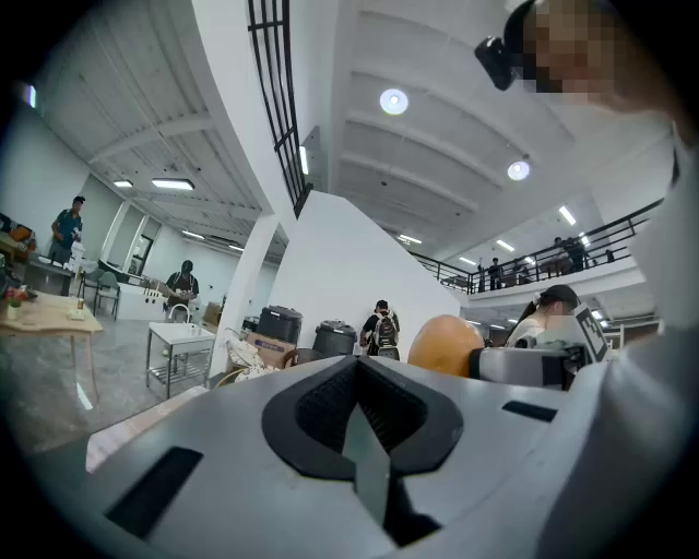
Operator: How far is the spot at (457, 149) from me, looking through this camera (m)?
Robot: Around 3.51 meters.
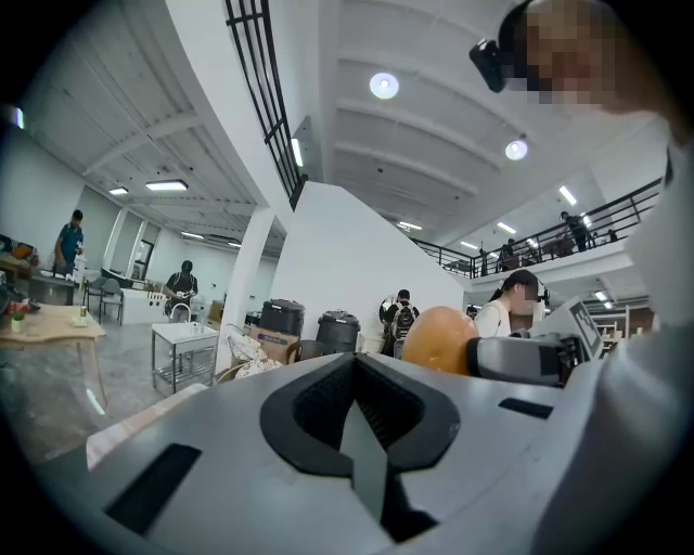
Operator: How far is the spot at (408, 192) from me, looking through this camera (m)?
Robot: Around 5.71 meters.
